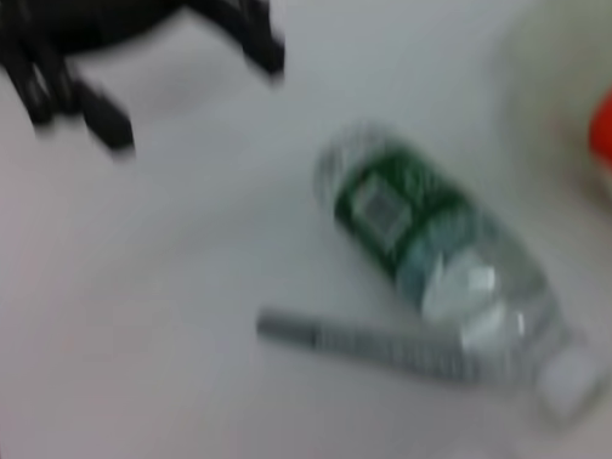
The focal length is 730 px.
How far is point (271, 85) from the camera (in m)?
0.502
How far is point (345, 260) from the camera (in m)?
0.401
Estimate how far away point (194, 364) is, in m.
0.374
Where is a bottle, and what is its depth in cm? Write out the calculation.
Pixel: (470, 276)
Edge pixels: (329, 145), (595, 396)
Span in the image = √((595 − 329)² + (396 − 145)²) = 366 px
Real span ≈ 17.8 cm
Distance from the camera = focal length × real span / span in the image = 730 × 17.8 / 366 = 35.5 cm
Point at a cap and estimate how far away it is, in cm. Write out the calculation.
Pixel: (570, 381)
Edge pixels: (545, 406), (596, 355)
Span in the image = √((596 − 545)² + (406 − 355)²) = 72 px
Real span ≈ 3.0 cm
Distance from the camera = focal length × real span / span in the image = 730 × 3.0 / 72 = 30.4 cm
